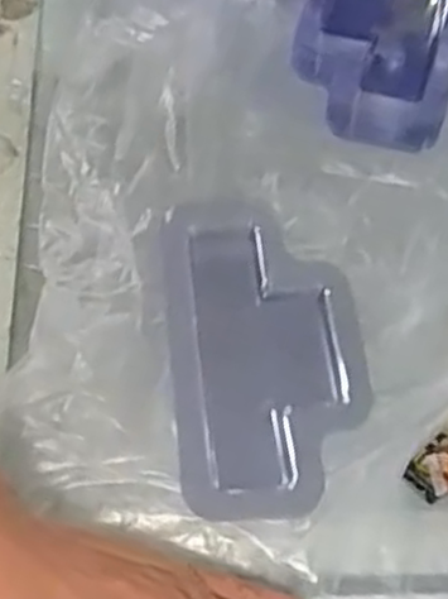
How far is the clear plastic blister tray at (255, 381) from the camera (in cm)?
38.1
